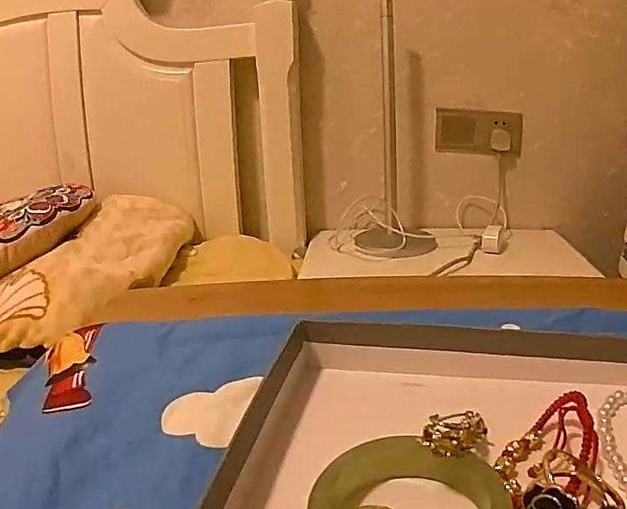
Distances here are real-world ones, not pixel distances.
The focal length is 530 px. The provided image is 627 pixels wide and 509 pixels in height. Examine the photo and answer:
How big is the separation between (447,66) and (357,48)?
17.5 cm

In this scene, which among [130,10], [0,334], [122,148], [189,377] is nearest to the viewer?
[189,377]

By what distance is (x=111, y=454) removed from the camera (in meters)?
0.236

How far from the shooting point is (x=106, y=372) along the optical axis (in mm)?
308

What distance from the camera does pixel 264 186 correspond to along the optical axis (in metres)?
1.032

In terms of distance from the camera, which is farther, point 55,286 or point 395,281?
point 55,286

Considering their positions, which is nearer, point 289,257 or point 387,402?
point 387,402

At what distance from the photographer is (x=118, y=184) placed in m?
1.066

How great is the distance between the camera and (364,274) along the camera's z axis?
850 millimetres

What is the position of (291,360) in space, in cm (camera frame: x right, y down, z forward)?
(-1.2, 5.5, 27.5)

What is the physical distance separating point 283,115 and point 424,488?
0.859 meters

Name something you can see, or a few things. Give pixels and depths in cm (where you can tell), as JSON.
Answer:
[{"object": "gold brooch", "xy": [456, 434], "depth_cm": 19.0}, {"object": "red cord", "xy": [566, 417]}, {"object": "tray", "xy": [244, 481], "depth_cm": 19.8}]

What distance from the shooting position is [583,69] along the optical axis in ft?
3.091

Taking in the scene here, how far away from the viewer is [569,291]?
0.387 m

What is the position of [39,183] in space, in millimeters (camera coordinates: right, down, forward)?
(-609, -185, 1075)

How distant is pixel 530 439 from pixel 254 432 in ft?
0.412

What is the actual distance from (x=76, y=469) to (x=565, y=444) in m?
0.230

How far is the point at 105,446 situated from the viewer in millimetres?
242
